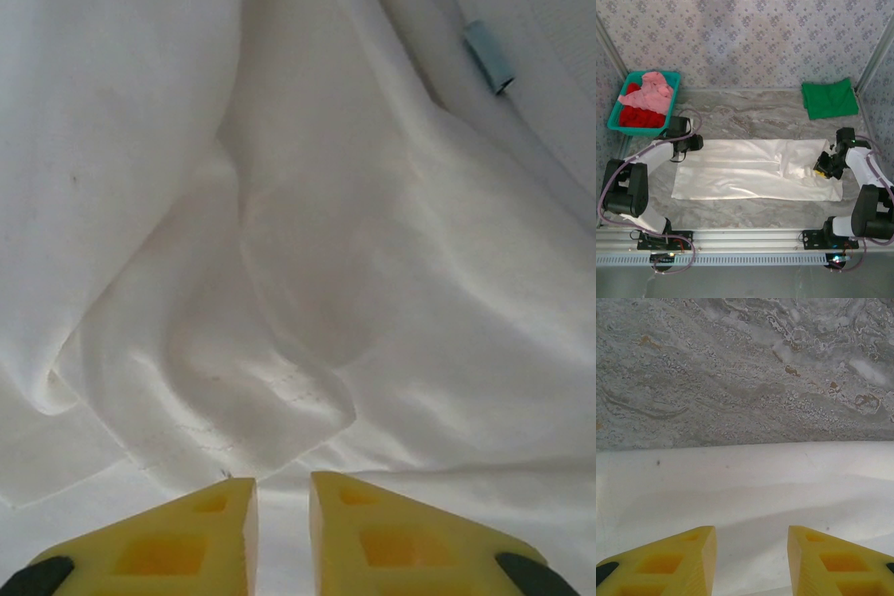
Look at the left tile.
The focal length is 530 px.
State the up/down offset of the small blue-grey tag at <489, 57> from the gripper's pointing line in the gripper frame. A rough figure will do. Tell me briefly.
A correction of 3 inches up.
how far forward must the claw go to be level with the small blue-grey tag at <489, 57>
A rough figure will do. Tell me briefly.
Estimated 2 inches.
Please say whether the small blue-grey tag at <489, 57> lies to the right of the robot's hand.
yes
